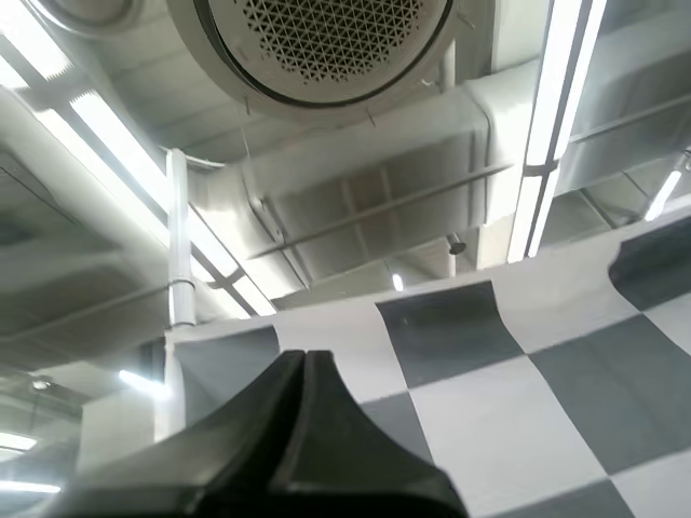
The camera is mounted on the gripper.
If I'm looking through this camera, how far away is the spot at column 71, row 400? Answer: 11.4ft.
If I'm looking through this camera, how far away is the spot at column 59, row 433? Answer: 11.0ft.
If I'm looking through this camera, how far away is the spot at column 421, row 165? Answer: 6.3ft.
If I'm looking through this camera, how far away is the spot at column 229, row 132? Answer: 6.1ft.
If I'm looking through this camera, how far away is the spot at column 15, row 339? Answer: 7.2ft.
